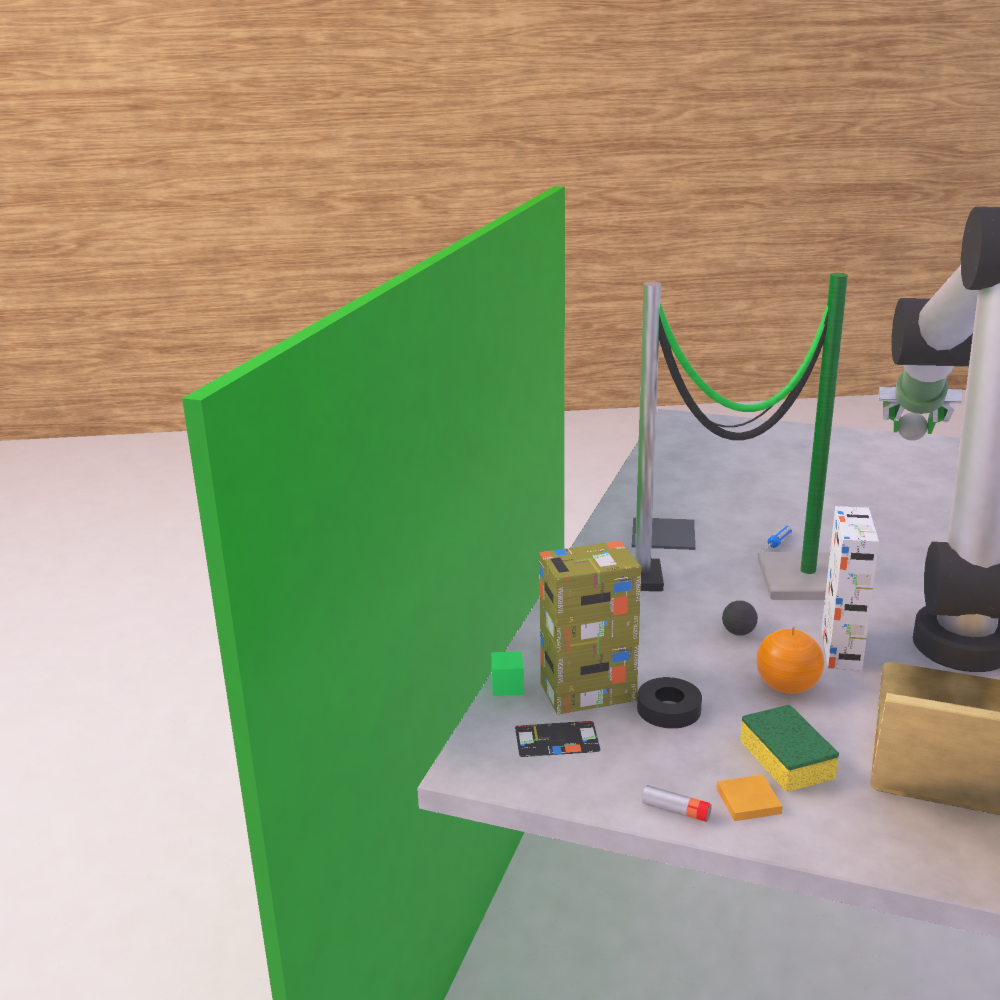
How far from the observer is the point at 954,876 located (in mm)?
1008

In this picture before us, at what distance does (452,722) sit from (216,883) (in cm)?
72.7

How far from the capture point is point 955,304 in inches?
51.67

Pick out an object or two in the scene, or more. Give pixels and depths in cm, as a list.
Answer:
- ball [912, 426]: 166.9 cm
- card [557, 738]: 120.3 cm

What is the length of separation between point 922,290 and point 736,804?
3.786 meters

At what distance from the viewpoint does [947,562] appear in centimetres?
127.6

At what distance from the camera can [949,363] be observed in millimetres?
1456

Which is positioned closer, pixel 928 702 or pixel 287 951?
pixel 928 702

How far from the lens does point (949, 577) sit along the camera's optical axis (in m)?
1.271

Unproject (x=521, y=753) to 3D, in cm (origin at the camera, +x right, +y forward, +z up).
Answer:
(2.3, 118.1, -26.6)

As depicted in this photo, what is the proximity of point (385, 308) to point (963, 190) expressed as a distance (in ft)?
11.760

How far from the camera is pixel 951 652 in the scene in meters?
1.295

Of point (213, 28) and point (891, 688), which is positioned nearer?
point (891, 688)

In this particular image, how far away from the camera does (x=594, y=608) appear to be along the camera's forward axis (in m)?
1.197

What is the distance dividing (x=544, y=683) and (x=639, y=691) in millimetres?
109

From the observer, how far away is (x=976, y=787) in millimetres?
1043

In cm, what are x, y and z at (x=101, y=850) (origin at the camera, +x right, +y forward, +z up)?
(-80.2, 226.6, -70.6)

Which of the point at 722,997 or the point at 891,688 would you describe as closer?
the point at 891,688
